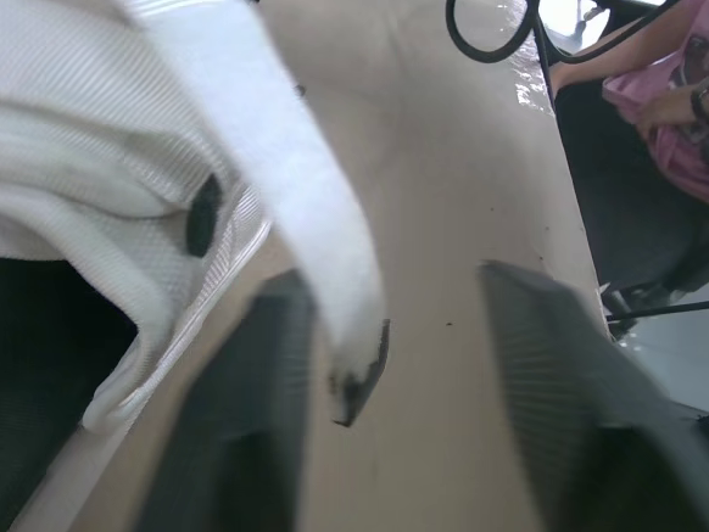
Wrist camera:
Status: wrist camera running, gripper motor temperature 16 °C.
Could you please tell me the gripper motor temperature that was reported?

The reported gripper motor temperature is 16 °C.

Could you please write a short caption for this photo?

A gripper reaches toward a white strap beside a textured white fabric item on a table, with a person in pink nearby.

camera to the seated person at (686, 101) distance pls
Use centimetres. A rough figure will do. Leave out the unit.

77

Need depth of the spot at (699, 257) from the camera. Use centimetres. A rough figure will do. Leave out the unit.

82

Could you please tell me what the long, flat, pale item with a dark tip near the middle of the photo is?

It looks like a white fabric strap with a dark end.

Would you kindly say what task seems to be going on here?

Grasping a strap on a white fabric item

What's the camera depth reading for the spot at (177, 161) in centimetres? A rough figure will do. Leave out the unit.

8

